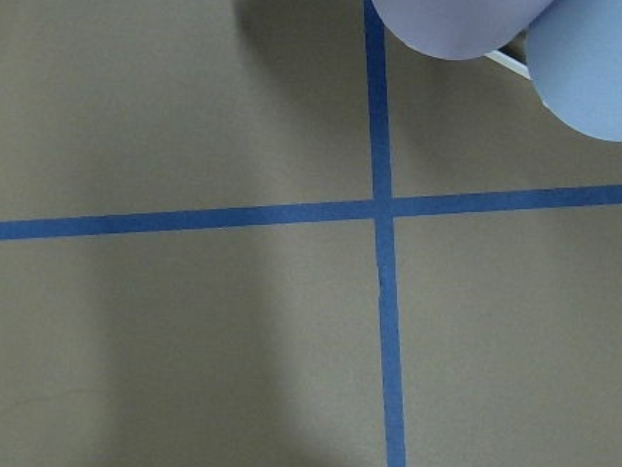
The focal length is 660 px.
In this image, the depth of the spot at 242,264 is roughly 36 cm.
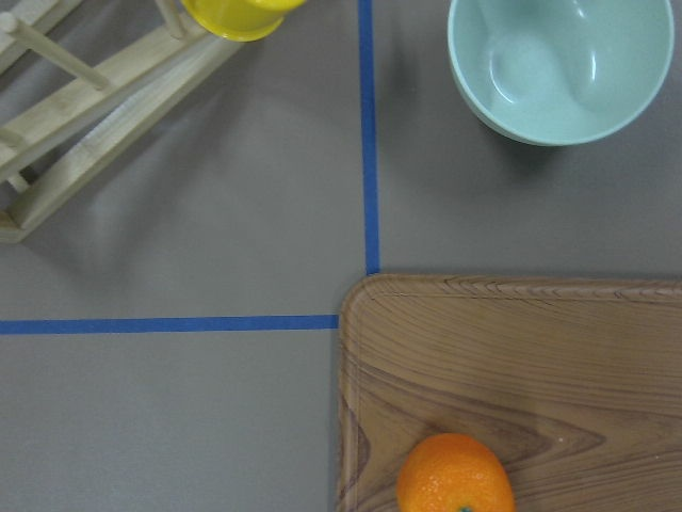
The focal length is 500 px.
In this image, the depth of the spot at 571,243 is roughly 35 cm.
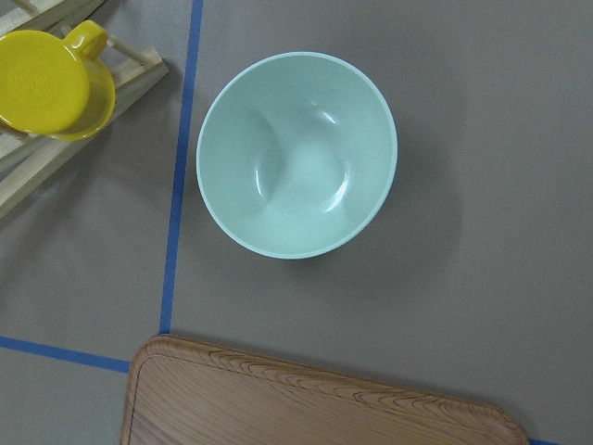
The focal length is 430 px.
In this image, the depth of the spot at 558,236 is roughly 28 cm.
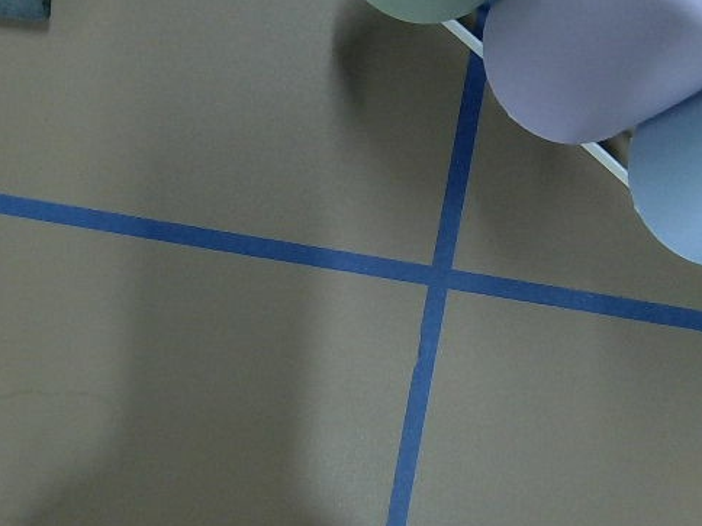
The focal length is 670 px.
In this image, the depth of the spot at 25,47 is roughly 34 cm.
